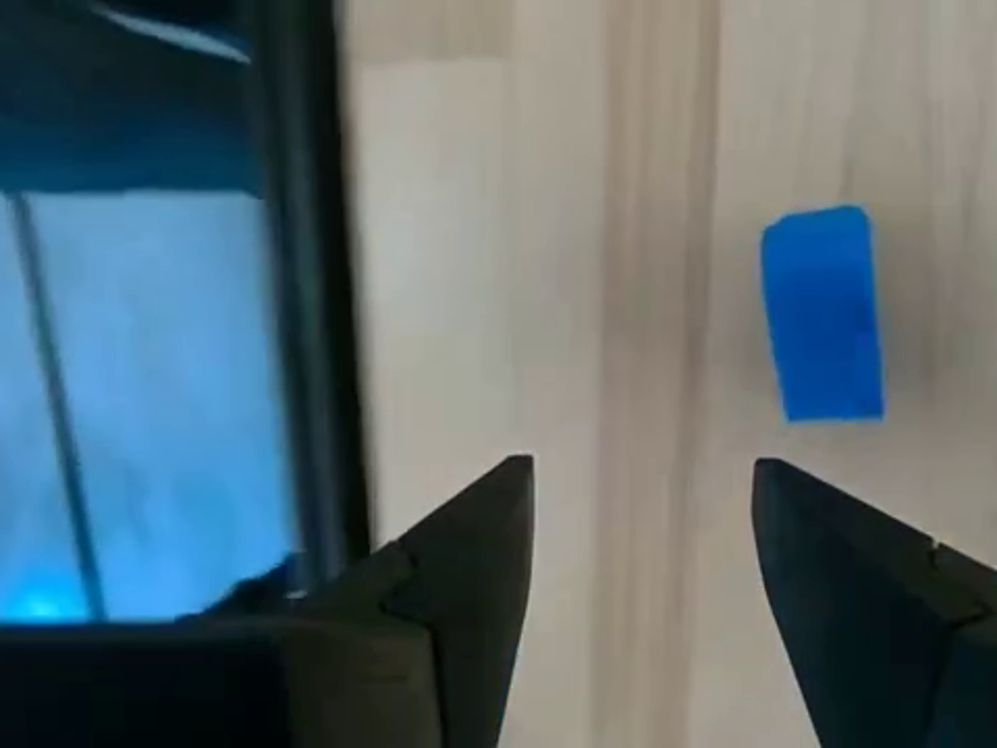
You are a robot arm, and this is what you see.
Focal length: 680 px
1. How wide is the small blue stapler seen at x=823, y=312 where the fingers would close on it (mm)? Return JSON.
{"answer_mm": 19}
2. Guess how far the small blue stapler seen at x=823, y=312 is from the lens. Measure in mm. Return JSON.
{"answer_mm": 123}
